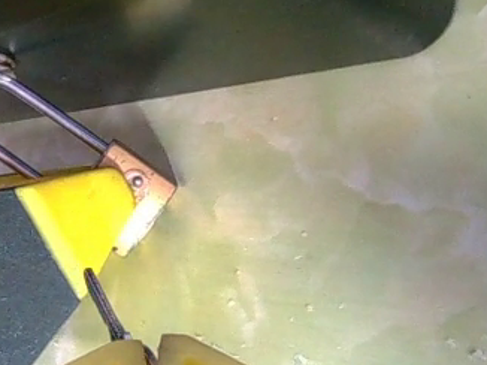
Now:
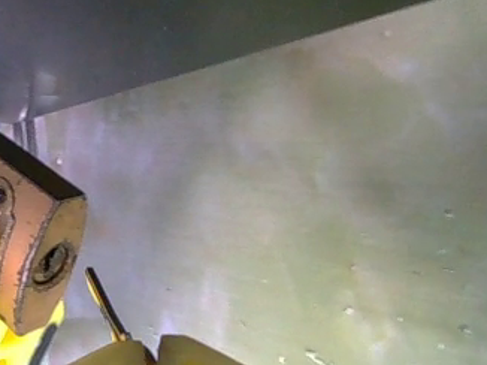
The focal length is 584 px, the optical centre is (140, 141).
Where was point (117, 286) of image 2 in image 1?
hidden
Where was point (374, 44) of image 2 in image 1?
[266, 124]
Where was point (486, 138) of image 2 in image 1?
[329, 187]
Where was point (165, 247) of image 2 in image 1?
hidden
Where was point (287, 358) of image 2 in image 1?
hidden
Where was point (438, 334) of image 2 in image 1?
[290, 311]
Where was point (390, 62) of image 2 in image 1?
[275, 136]
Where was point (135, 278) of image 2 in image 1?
hidden
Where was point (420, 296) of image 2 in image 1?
[281, 288]
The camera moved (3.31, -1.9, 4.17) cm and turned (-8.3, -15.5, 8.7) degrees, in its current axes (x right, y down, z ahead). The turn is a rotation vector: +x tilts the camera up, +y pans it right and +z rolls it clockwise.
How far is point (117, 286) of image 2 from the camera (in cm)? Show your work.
Match in image 1: hidden, so can't triangulate
Depth by eye: about 21.5 cm
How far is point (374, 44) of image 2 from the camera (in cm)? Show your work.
Match in image 1: (266, 124)
Lens distortion: small
Without the rotation = (266, 124) rotated by (8.3, 15.5, -8.7) degrees = (438, -3)
Disparity in x = 438 - 374 = 64 px
Pixels from centre = 438 - 140 = 298 px
Depth = (focal length * move right - pixels from centre * move ahead) / disparity = (584 * 3.31 - 298 * 4.17) / 64 = (1933.04 - 1242.66) / 64 = 690.38 / 64 = 10.8 cm
